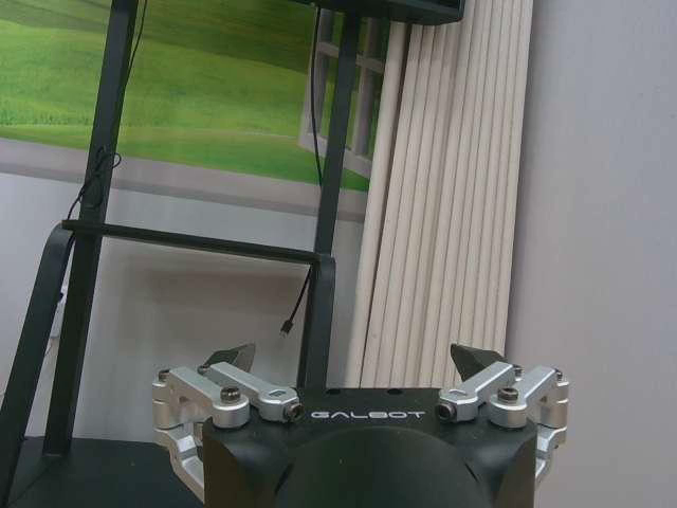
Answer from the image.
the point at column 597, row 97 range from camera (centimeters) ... 83
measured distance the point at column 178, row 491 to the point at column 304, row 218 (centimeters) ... 68
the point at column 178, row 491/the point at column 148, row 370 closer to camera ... point at column 178, row 491
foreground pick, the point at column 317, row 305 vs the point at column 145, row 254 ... point at column 317, row 305
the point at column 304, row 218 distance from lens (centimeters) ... 110
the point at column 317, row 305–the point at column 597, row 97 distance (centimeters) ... 70
